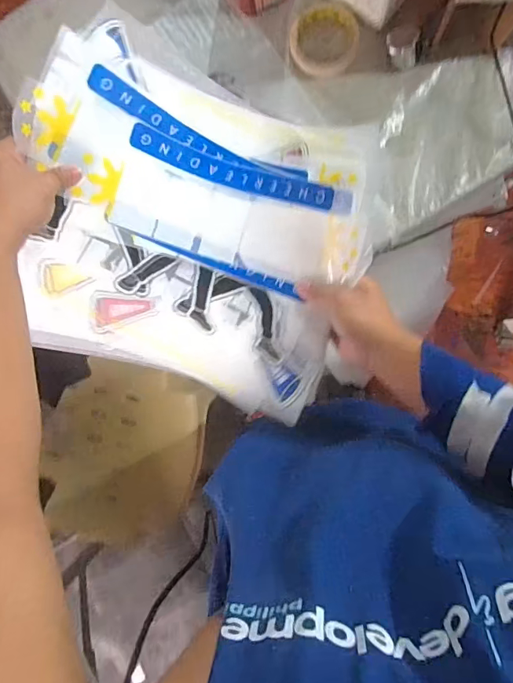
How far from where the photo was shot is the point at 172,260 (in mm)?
551

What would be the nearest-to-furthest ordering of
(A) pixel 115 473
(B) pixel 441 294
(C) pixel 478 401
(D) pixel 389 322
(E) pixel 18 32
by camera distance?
(C) pixel 478 401, (D) pixel 389 322, (E) pixel 18 32, (B) pixel 441 294, (A) pixel 115 473

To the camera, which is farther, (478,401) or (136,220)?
(136,220)

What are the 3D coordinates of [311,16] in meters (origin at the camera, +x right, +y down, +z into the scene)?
(0.078, -0.463, 0.616)

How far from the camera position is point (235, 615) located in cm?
24.5

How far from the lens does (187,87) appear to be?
0.506m

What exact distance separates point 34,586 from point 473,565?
24.0 cm

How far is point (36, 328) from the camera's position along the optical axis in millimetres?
511

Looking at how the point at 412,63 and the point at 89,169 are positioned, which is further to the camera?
the point at 412,63

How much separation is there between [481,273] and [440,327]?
20.0 cm

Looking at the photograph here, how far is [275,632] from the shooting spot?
226mm

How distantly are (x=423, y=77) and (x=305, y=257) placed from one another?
333 mm

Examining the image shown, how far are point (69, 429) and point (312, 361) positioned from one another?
70.7cm

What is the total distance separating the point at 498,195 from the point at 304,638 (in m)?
0.696

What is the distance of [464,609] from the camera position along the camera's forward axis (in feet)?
0.721

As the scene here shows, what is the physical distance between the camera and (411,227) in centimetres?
60.8

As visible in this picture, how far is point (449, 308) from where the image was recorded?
1.372m

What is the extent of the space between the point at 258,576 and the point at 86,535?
82.9 centimetres

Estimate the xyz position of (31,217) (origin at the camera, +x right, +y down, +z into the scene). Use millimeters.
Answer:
(-208, -117, 414)

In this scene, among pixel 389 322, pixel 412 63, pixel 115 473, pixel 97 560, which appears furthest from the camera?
pixel 97 560

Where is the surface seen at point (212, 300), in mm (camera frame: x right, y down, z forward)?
(-55, -53, 560)

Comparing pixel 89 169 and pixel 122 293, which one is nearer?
pixel 89 169

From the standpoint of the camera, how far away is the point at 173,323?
565 mm
